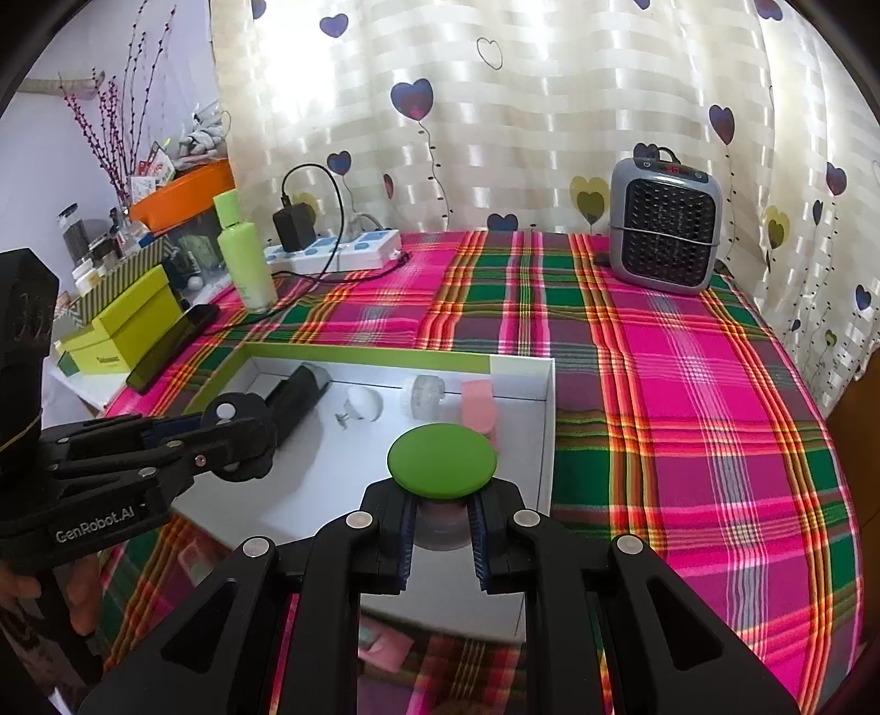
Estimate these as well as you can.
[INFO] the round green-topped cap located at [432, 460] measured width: 0.032 meters
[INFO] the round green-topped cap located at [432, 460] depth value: 0.098 meters
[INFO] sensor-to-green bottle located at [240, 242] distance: 0.314 meters
